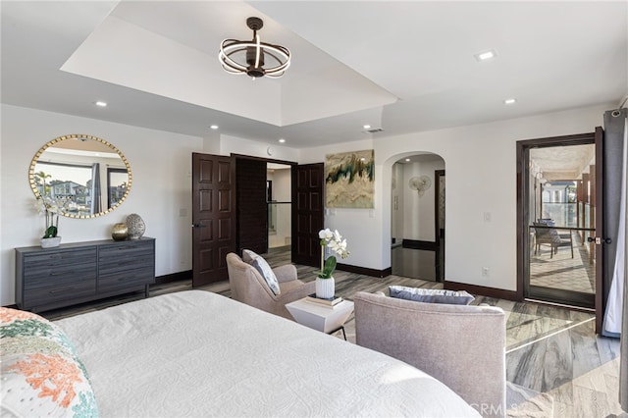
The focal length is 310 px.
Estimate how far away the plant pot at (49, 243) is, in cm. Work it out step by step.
Edges: (40, 244), (60, 241)
True size ≈ 24.9 cm
Size in pixels = √((60 − 40)² + (244 − 241)²) = 20 px
Distance = focal length × true size / size in pixels = 310 × 24.9 / 20 = 385.9 cm
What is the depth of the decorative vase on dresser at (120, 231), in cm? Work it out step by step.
Edges: (120, 222), (120, 240)
True size ≈ 25.3 cm
Size in pixels = 240 − 222 = 18 px
Distance = focal length × true size / size in pixels = 310 × 25.3 / 18 = 435.7 cm
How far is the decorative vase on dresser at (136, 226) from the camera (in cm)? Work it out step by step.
Edges: (135, 213), (135, 239)
True size ≈ 36.7 cm
Size in pixels = 239 − 213 = 26 px
Distance = focal length × true size / size in pixels = 310 × 36.7 / 26 = 437.6 cm
